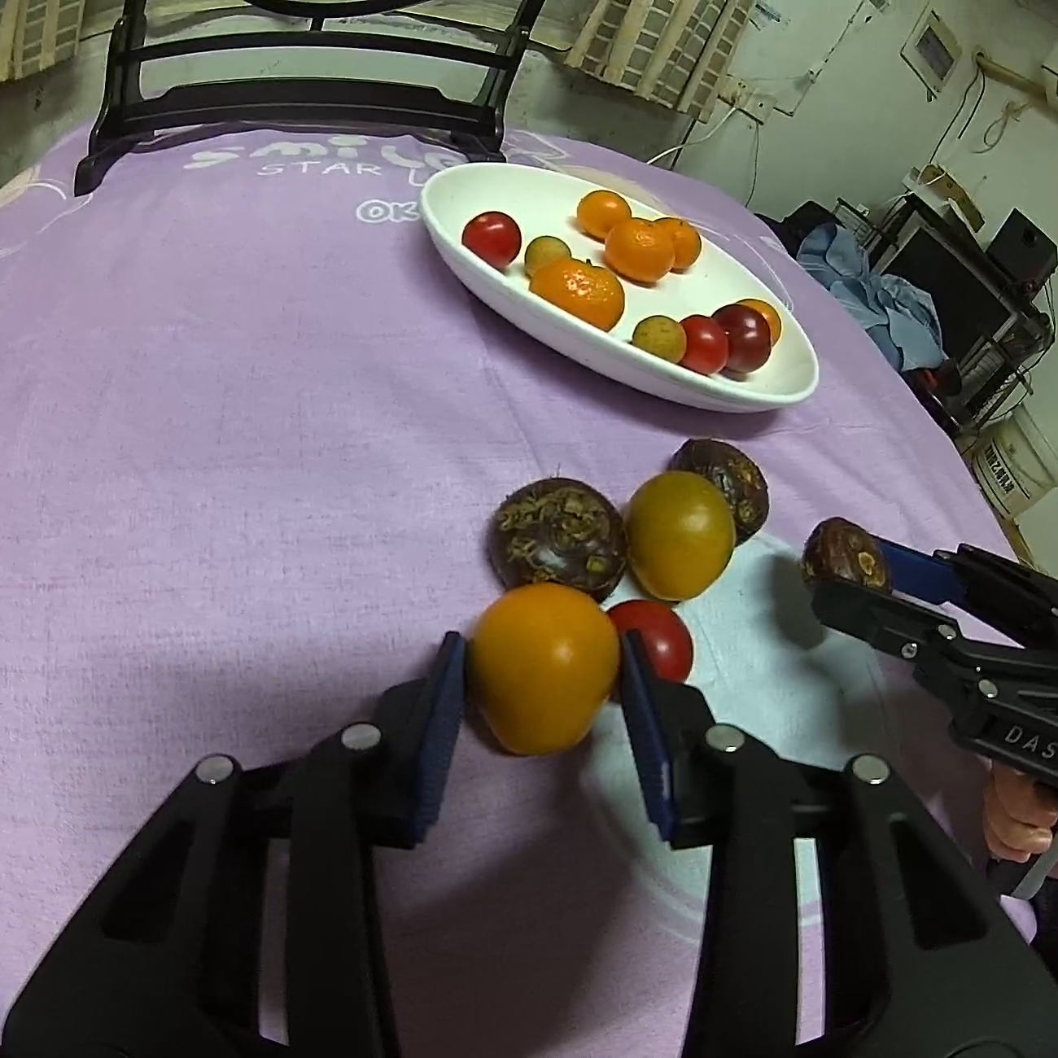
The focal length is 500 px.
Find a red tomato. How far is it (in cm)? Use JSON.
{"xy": [669, 644], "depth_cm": 12.3}
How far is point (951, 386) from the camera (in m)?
0.800
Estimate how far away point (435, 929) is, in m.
0.082
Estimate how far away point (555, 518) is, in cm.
13.9
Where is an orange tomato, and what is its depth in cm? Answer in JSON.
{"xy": [637, 247], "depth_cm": 26.3}
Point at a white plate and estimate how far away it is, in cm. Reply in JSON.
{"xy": [542, 200], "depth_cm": 29.8}
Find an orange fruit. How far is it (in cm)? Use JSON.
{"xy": [542, 652], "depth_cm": 10.0}
